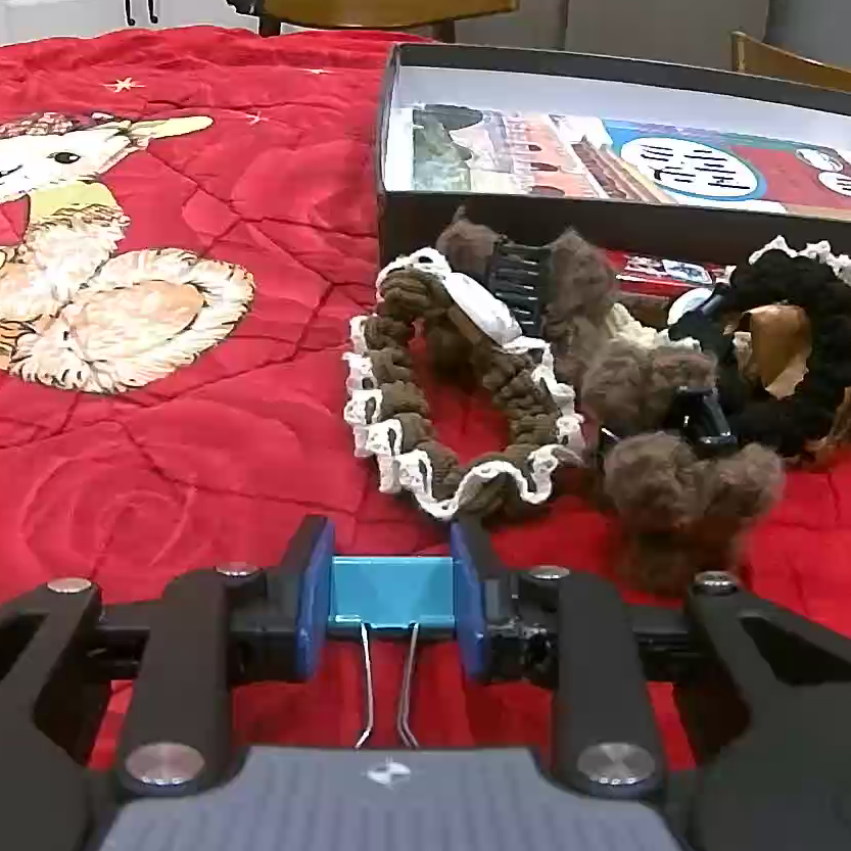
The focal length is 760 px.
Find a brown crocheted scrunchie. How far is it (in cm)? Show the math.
Pixel: (384, 410)
Endpoints: (382, 484), (501, 343)
Span in the image = √((501 − 382)² + (484 − 343)²) = 185 px
Physical span ≈ 5.0 cm
Distance = focal length × physical span ÷ span in the image = 760 × 5.0 ÷ 185 = 20.5 cm
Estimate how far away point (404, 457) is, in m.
0.186
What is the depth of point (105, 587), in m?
0.161
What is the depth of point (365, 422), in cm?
19.7
